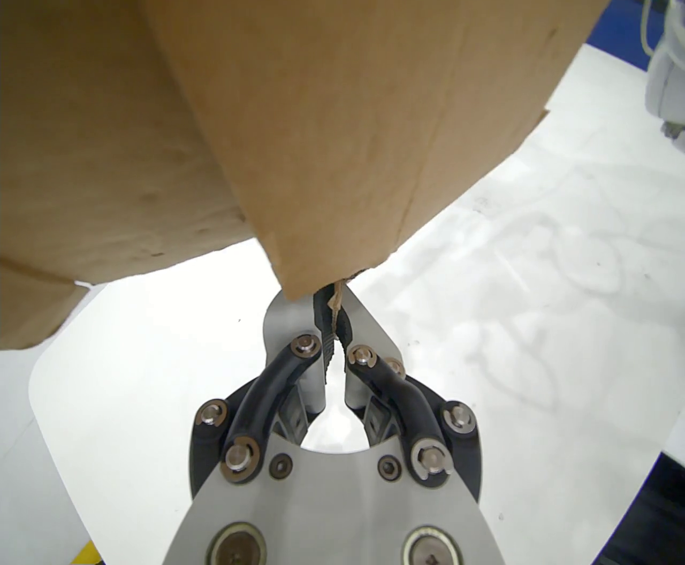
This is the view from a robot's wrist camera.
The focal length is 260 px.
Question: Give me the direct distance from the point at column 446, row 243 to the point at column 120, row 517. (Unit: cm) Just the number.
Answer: 47.1

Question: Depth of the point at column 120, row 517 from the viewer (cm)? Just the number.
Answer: 24.7

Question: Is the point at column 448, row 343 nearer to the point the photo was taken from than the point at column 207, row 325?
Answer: yes

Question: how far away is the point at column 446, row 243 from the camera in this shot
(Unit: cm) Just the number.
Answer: 29.7

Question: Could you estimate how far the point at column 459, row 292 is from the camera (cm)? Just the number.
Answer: 27.6

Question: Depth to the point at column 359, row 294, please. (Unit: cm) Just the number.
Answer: 29.1

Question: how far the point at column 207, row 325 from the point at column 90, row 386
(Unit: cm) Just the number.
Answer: 17.0

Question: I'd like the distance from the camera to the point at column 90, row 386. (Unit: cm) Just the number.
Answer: 30.1

